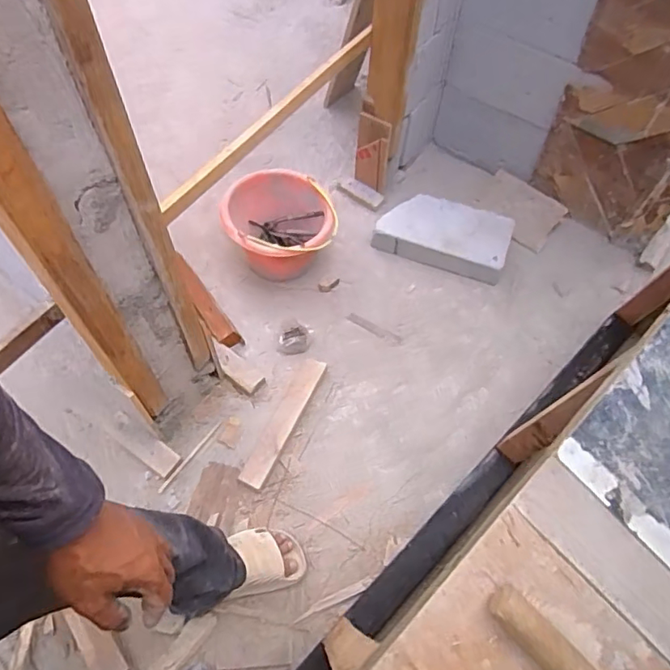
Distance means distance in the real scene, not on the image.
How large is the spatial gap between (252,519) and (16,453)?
885mm

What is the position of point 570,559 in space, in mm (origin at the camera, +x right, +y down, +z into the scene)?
(263, 251, 606)

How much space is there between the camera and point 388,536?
1.192 m

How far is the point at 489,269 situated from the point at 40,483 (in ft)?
4.332

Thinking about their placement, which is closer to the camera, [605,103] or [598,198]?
[605,103]

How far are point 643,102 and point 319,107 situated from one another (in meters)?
1.001

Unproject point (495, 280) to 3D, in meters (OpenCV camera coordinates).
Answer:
(0.455, -0.155, 1.542)

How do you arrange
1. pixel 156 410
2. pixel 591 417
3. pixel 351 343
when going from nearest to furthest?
pixel 591 417, pixel 156 410, pixel 351 343

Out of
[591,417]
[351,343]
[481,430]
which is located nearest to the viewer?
[591,417]

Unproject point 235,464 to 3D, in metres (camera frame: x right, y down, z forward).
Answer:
(-0.227, 0.297, 1.250)

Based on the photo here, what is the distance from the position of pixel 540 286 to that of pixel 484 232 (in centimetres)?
22.0

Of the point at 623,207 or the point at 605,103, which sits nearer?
the point at 605,103

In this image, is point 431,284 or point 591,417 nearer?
point 591,417

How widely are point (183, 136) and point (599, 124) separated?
132.9 cm

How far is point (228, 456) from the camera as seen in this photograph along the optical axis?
1.274 m

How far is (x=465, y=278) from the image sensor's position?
154.3 cm

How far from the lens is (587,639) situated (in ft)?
1.893

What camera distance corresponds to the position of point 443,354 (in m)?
1.434

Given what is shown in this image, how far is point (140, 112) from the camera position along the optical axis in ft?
6.273

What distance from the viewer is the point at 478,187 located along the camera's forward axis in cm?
169.2

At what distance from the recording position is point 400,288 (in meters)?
1.529

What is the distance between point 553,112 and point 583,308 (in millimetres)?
535

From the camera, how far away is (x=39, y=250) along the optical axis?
703 millimetres
